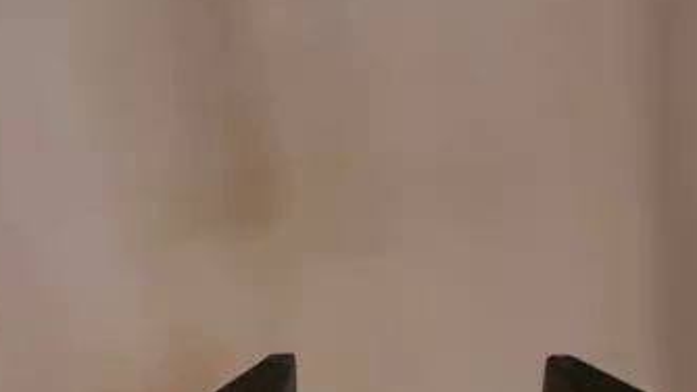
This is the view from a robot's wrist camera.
How far into the scene is the spot at pixel (90, 209), counting from the camera (cm)? A rough figure will do. Just the number. -> 19
The spot at pixel (13, 345) is how far from the camera (cm)? A rough figure will do. Just the number. -> 20
What's the straight distance from the spot at pixel (510, 363) over to the spot at pixel (464, 126) (cm)? A rough figure will do. Just the number. -> 7
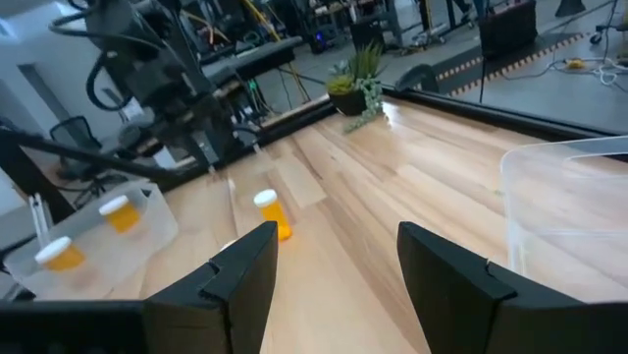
How far into the scene is the spot at pixel (598, 296), counting from the camera (cm)? A rough figure will do. Just the number. -> 21
The spot at pixel (412, 145) is how far from the camera (cm)? A rough figure will do. Just the number. -> 48
What's the straight distance from the spot at pixel (412, 145) over to the spot at pixel (286, 97) (cm)? A rough figure will do. Just the number. -> 276
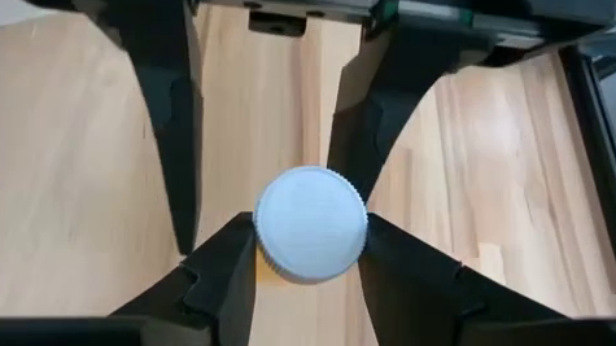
How far into the scene is the spot at pixel (381, 333), counting from the camera (cm)? A rough figure will do. Just the number. -> 9
The spot at pixel (555, 22) is how far from the camera (cm)? A rough figure will do. Just the number. -> 12
What's the straight distance from the spot at pixel (555, 22) over to the spot at pixel (289, 143) (cm)? A rough figure will do. Just the number. -> 20
